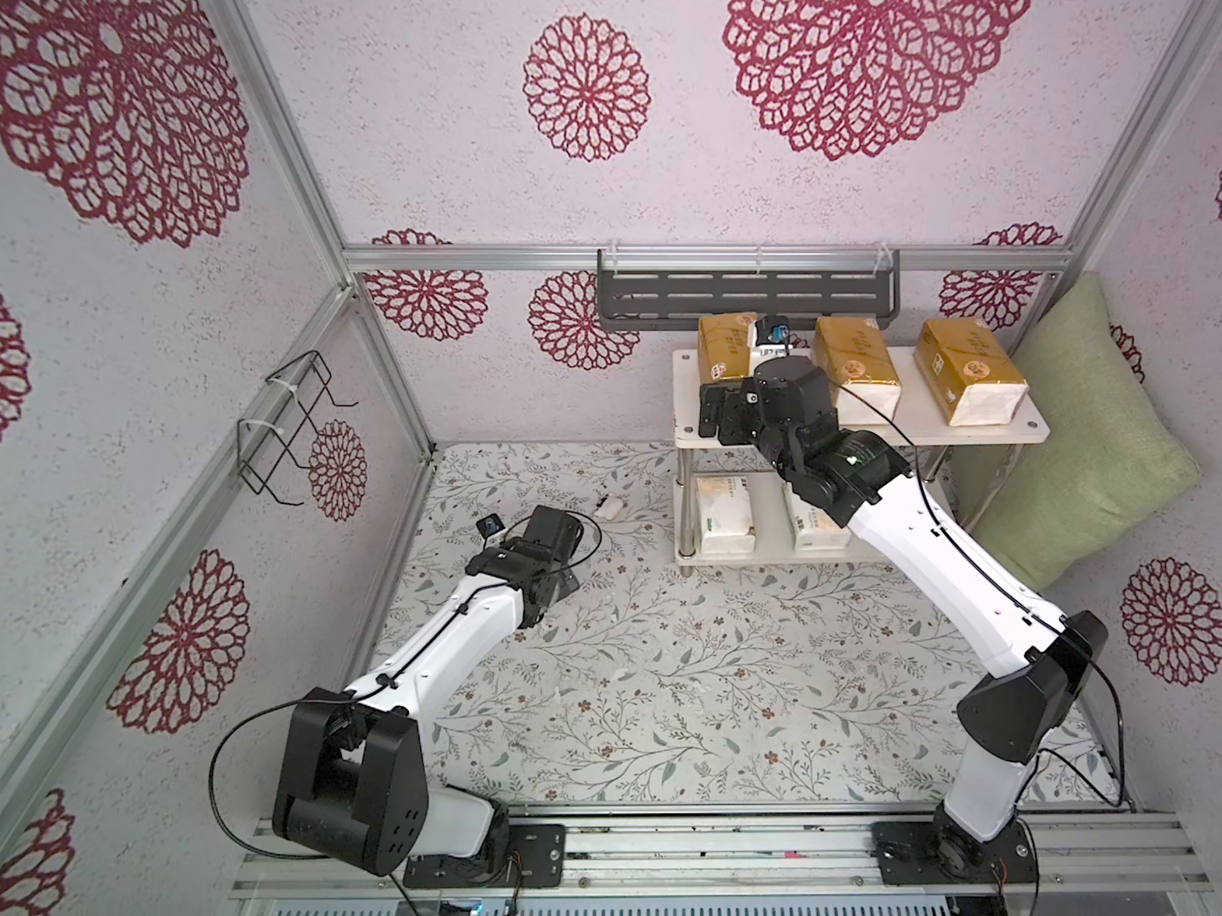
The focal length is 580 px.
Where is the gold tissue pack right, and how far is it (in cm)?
(973, 380), 72.1 cm
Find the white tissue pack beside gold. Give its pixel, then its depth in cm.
(724, 511), 97.4 cm
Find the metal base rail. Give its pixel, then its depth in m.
(789, 860), 0.765 m
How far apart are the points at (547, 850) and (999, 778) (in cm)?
54.8
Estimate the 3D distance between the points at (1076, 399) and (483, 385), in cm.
101.5
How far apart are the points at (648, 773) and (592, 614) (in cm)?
27.3
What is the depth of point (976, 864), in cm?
66.1
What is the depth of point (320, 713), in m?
0.429
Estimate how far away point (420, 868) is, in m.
0.747
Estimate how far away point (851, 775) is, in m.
0.823
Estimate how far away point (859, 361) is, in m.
0.742
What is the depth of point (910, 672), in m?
0.919
